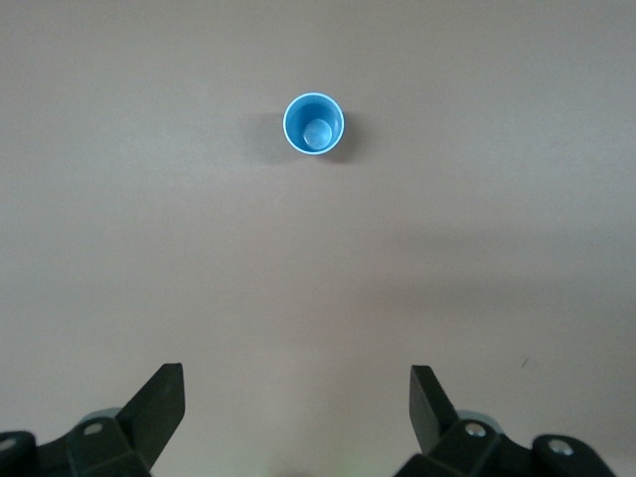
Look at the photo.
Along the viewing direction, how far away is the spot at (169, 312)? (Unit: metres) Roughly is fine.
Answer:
About 0.64 metres from the camera.
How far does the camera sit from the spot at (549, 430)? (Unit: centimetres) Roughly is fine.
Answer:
About 65 centimetres.
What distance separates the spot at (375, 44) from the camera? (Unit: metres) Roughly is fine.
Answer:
0.57 metres or so.
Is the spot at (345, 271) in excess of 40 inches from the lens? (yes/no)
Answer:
no
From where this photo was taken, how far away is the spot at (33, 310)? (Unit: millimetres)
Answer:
640 millimetres from the camera.
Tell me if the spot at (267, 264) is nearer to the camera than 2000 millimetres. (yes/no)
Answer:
yes
